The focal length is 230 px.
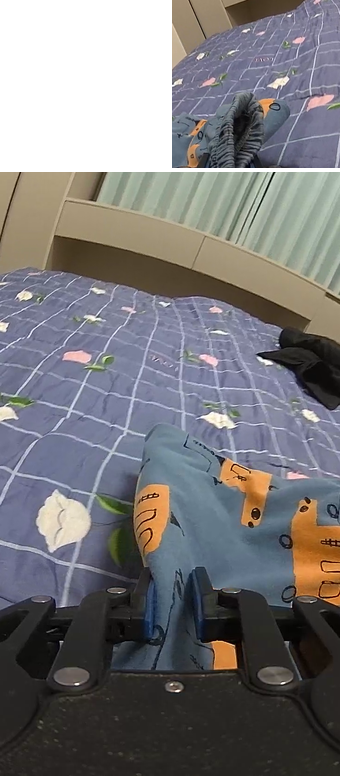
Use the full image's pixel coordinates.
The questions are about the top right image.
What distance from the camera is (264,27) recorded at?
1.066 meters

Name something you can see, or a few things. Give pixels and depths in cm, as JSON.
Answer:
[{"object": "bunched waistband", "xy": [241, 136], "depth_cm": 13.1}]

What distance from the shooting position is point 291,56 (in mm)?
591

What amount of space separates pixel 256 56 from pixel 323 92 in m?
0.347

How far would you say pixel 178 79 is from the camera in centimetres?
75.8

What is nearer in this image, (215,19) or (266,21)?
(266,21)

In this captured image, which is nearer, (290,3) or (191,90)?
(191,90)

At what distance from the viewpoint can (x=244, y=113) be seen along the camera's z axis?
0.455 feet

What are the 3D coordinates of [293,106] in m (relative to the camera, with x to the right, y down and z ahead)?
(0.061, 0.035, 0.362)

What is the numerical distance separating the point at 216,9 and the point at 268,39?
1171mm

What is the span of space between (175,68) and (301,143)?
81.1cm

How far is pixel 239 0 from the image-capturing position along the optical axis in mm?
1773

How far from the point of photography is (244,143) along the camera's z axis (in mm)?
128

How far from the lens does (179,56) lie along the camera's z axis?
6.654 ft

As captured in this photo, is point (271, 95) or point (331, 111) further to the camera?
point (271, 95)

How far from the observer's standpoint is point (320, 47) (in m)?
0.529

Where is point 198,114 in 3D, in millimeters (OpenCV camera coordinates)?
(-123, 65, 473)

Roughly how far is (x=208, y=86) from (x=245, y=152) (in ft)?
1.608
